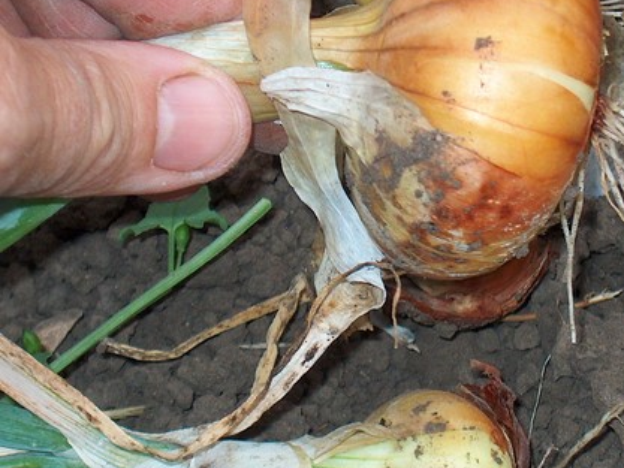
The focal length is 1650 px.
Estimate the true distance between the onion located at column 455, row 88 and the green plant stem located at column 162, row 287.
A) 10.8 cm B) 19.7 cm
A)

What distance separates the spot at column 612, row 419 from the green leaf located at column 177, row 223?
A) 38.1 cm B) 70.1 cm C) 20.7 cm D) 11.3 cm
D)

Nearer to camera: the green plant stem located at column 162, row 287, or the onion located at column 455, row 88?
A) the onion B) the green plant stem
A)

